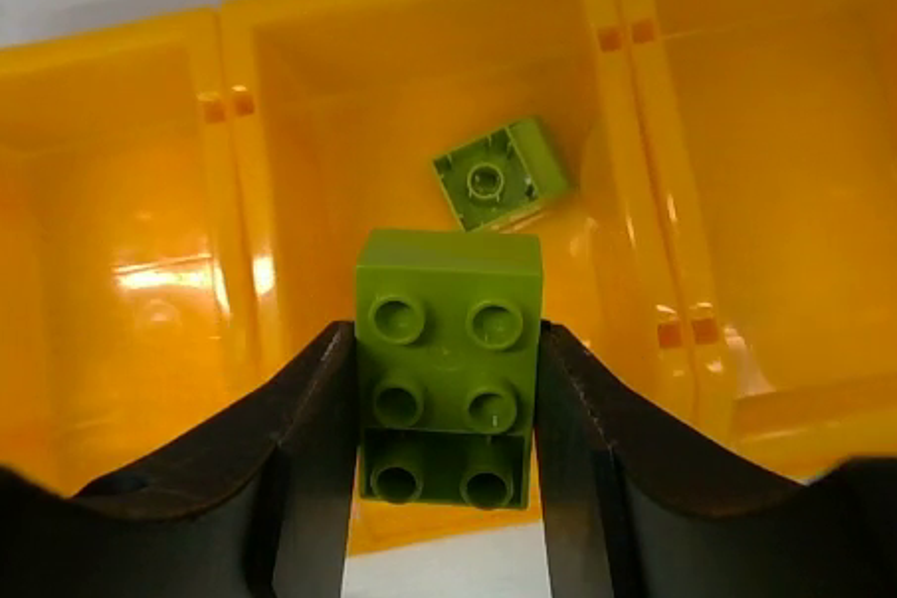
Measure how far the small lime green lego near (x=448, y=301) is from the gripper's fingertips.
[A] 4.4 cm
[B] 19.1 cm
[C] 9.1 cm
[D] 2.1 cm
[D]
